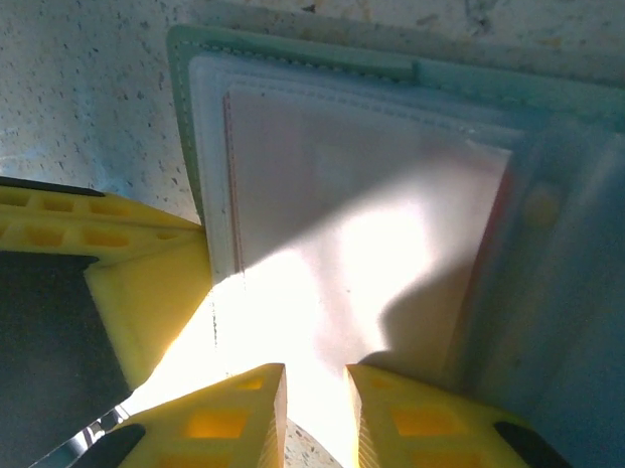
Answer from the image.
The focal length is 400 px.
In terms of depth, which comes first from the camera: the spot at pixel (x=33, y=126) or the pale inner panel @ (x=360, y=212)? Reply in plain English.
Of the spot at pixel (x=33, y=126) and the pale inner panel @ (x=360, y=212), nearest the camera position is the pale inner panel @ (x=360, y=212).
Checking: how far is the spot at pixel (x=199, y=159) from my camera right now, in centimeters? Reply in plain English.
Measured from the camera, the spot at pixel (x=199, y=159) is 9.3 centimeters away.
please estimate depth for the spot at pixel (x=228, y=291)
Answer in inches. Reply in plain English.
The spot at pixel (x=228, y=291) appears at a camera distance of 4.3 inches.
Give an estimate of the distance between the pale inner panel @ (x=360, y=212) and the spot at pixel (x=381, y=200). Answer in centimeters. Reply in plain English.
distance from the pale inner panel @ (x=360, y=212) to the spot at pixel (x=381, y=200) is roughly 0.5 centimeters
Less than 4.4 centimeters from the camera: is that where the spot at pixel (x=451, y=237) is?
no
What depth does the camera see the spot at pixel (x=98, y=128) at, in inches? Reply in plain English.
Looking through the camera, the spot at pixel (x=98, y=128) is about 5.6 inches away.
